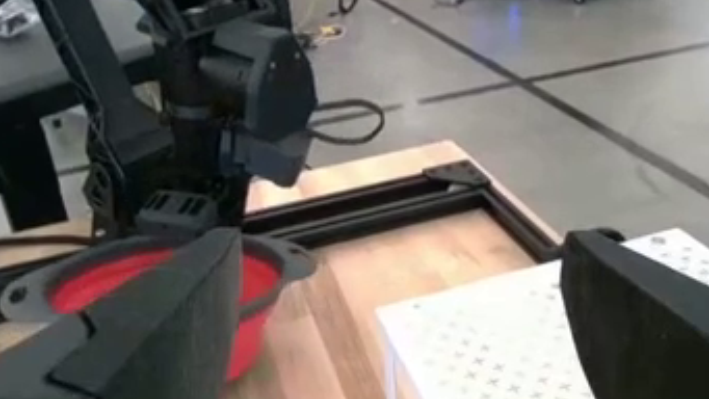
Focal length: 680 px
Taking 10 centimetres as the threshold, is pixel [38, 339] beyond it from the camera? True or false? False
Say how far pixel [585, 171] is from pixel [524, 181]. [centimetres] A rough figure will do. Around 24 centimetres
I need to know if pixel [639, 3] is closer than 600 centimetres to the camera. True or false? True
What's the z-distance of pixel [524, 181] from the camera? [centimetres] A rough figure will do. Around 255 centimetres
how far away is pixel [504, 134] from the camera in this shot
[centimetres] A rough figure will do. Around 291 centimetres
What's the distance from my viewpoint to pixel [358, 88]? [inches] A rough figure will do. Around 138 inches
